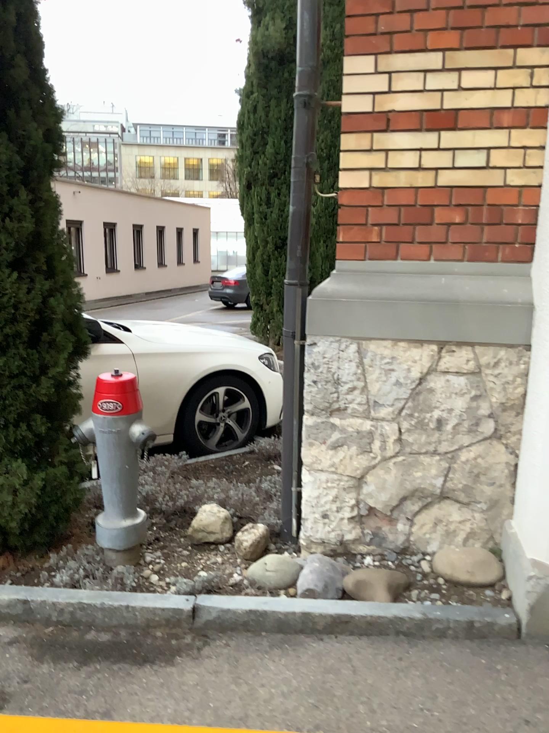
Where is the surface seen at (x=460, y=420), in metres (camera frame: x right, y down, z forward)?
(0.75, 0.25, 2.45)

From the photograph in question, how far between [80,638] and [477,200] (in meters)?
2.24

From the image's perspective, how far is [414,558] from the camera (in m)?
2.56

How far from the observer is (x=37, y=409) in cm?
271

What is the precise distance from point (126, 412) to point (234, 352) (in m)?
2.11

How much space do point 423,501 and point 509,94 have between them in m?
1.62

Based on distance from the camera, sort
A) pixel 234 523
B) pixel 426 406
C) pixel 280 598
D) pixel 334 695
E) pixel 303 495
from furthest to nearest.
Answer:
pixel 234 523, pixel 303 495, pixel 426 406, pixel 280 598, pixel 334 695

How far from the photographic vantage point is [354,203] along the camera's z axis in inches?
96.5

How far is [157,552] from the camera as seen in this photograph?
2879 mm

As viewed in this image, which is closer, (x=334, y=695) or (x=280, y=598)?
(x=334, y=695)

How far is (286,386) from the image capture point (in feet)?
9.27

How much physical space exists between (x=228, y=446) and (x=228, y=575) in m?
2.03

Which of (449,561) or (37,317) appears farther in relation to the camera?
(37,317)

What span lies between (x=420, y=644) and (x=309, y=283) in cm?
141

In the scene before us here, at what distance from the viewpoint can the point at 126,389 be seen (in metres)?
2.55

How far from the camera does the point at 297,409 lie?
2.81 meters

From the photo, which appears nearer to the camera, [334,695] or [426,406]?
[334,695]

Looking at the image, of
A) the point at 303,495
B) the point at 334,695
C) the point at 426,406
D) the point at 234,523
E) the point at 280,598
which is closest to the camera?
the point at 334,695

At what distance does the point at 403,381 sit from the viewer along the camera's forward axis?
245 centimetres

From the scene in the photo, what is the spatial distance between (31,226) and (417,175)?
161 cm

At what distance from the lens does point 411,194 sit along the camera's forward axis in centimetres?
241

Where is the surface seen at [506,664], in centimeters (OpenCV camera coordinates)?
(76, 100, 198)

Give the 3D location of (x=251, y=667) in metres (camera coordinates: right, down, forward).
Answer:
(-0.07, 1.04, 2.05)
